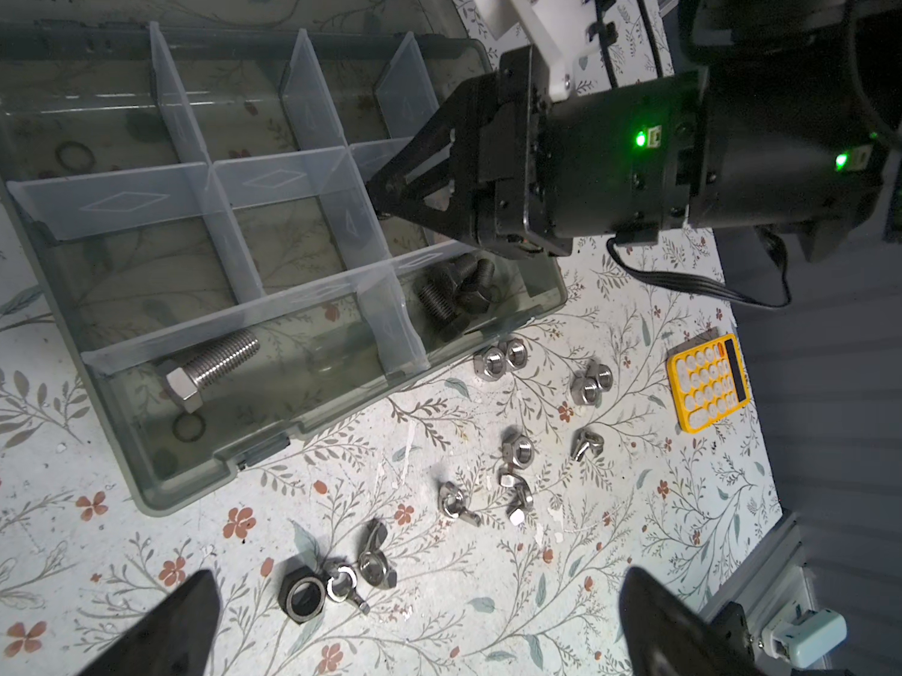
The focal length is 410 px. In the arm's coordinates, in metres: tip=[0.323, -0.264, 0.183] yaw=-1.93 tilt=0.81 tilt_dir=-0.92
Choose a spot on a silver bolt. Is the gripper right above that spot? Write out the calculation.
Silver bolt: at (209, 368)
Where the gripper would land: (273, 505)
Offset right in the image ≈ -0.041 m
Offset up in the image ≈ 0.069 m
Image right, in the arm's axes = (cos(yaw), sin(yaw)) = (cos(-1.93), sin(-1.93)) = (-0.352, -0.936)
Image up, in the arm's axes = (-sin(yaw), cos(yaw)) = (0.936, -0.352)
Move = offset right * image right + offset up * image up = -0.041 * (-0.352, -0.936) + 0.069 * (0.936, -0.352) = (0.079, 0.014) m
Goal = tip + move = (0.323, -0.264) + (0.079, 0.014) = (0.402, -0.250) m
Length of the move = sqrt(0.079^2 + 0.014^2) = 0.080 m
Lined up (within 0.02 m)? 0.080 >= 0.02, so no
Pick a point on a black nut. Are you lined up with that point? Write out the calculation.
Black nut: at (305, 599)
Where the gripper would land: (273, 505)
Offset right in the image ≈ 0.018 m
Offset up in the image ≈ -0.048 m
Image right, in the arm's axes = (cos(yaw), sin(yaw)) = (cos(-1.93), sin(-1.93)) = (-0.352, -0.936)
Image up, in the arm's axes = (-sin(yaw), cos(yaw)) = (0.936, -0.352)
Move = offset right * image right + offset up * image up = 0.018 * (-0.352, -0.936) + (-0.048) * (0.936, -0.352) = (-0.051, 0.000) m
Goal = tip + move = (0.323, -0.264) + (-0.051, 0.000) = (0.272, -0.264) m
Length of the move = sqrt((-0.051)^2 + 0.000^2) = 0.051 m
Lined up (within 0.02 m)? 0.051 >= 0.02, so no
